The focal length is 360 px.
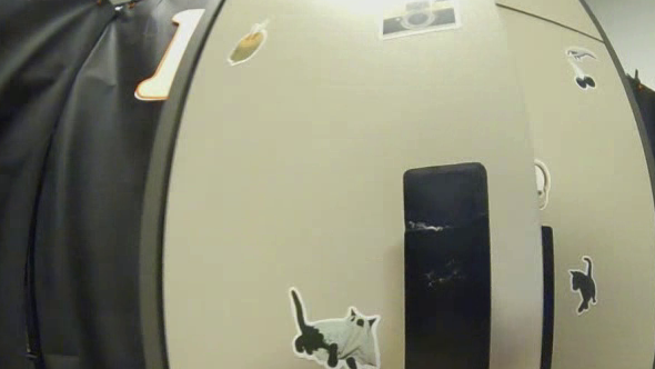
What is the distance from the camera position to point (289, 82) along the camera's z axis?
0.638 feet

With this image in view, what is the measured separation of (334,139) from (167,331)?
0.157 metres

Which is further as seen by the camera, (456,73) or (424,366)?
(456,73)

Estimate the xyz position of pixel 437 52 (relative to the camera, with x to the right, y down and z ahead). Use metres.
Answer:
(0.051, -0.077, 0.162)

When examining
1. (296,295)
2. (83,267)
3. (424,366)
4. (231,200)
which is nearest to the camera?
(424,366)

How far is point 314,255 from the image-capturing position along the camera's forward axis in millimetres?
155

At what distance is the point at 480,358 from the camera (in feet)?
0.308

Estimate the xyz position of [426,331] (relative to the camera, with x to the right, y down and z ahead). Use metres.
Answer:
(0.032, 0.055, 0.104)

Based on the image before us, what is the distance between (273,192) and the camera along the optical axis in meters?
0.175

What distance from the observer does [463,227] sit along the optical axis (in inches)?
4.33

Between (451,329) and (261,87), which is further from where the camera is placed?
(261,87)

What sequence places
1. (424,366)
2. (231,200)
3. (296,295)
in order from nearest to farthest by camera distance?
(424,366) < (296,295) < (231,200)

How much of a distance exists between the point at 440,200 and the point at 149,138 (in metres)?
0.615

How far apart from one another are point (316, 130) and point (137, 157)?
535mm

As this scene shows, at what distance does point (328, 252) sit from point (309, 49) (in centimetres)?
13.4

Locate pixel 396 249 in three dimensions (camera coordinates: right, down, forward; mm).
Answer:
(28, 30, 140)

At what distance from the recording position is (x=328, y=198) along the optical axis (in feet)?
0.528

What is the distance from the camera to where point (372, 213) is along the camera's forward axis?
14.9cm

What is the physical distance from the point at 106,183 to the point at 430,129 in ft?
2.010

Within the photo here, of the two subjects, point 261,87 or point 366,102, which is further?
point 261,87

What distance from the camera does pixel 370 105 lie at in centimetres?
16.7

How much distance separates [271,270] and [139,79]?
0.668 m

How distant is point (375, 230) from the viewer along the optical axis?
14.7 centimetres
